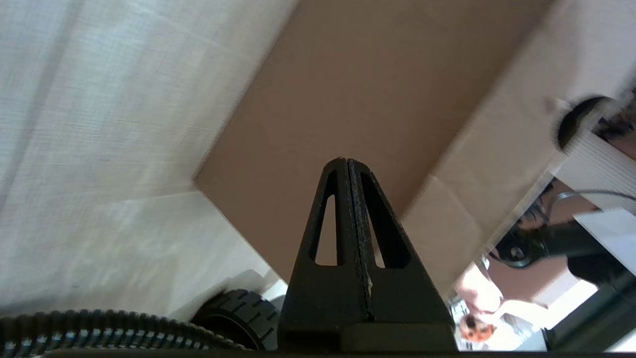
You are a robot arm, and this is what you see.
What's the range from the camera to the point at (152, 173)? Give it in inches.
=> 6.7
What's the range from the camera to the point at (461, 122)? Give it in inches.
=> 5.7
What's the range from the camera to the point at (200, 287)? Give it in inches.
=> 14.1
What's the range from the camera to the point at (257, 238)? Give it in inches.
=> 7.6
